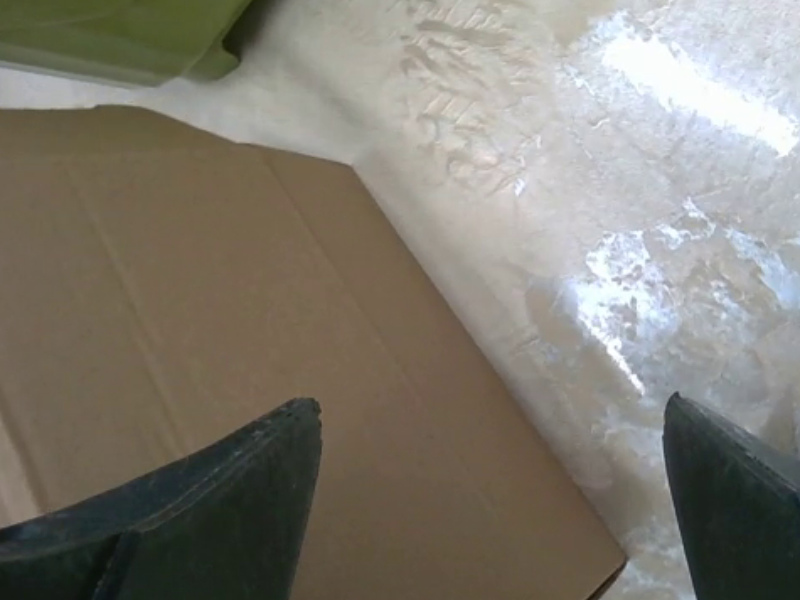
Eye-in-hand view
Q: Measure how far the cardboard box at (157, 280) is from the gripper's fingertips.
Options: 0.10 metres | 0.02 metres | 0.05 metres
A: 0.10 metres
